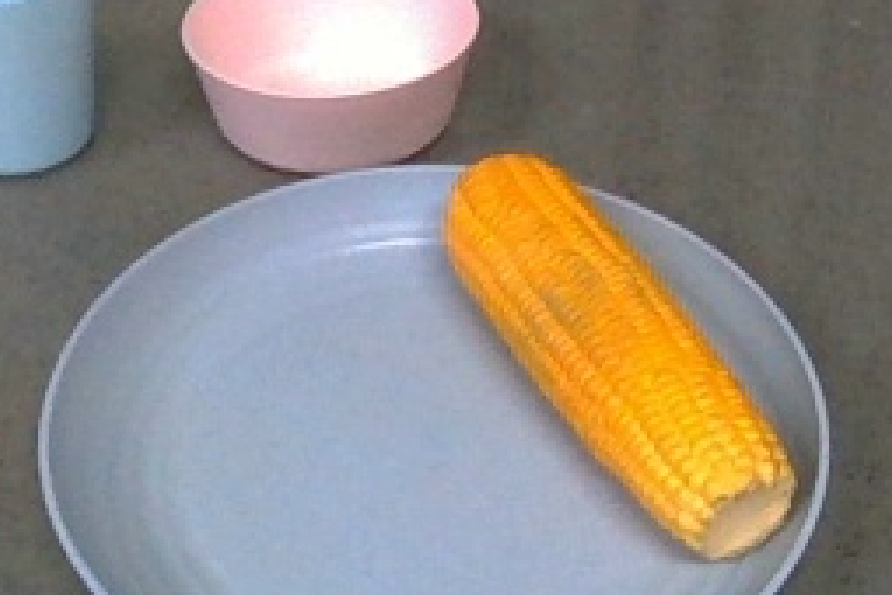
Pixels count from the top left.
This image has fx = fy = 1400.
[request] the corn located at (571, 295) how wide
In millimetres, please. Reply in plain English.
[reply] A grasp on the corn located at (571, 295) requires a jaw opening of about 47 mm.
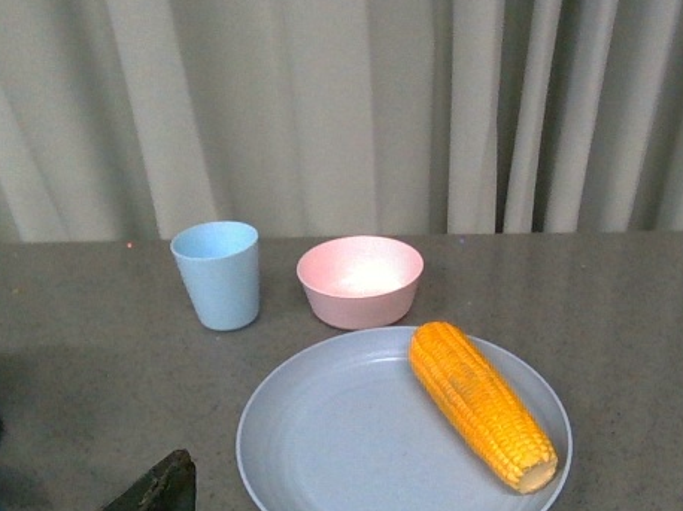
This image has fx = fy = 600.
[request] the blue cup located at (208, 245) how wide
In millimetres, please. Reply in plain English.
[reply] A grasp on the blue cup located at (208, 245) requires a jaw opening of about 66 mm.
